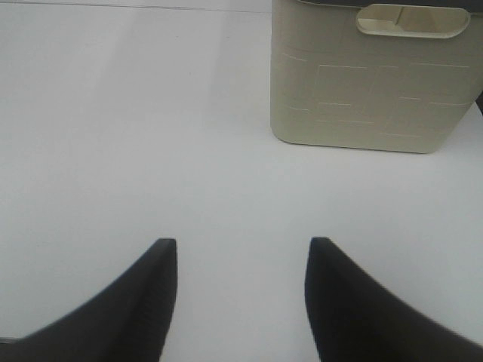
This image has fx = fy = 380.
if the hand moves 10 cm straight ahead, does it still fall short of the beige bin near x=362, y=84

yes

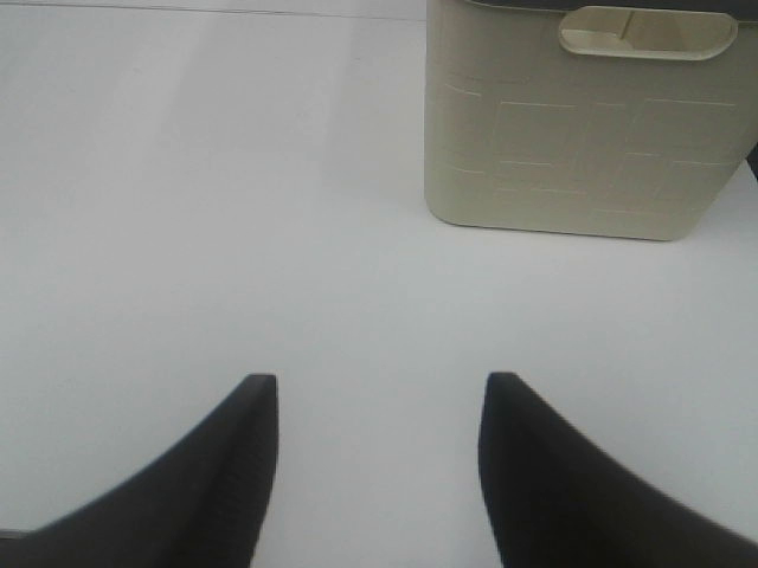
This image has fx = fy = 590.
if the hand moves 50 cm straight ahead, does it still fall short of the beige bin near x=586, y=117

no

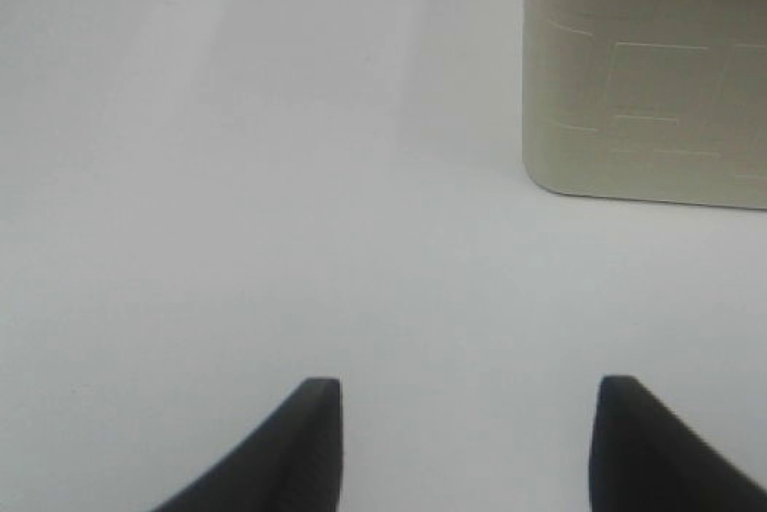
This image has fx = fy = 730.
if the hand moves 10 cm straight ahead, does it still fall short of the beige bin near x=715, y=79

yes

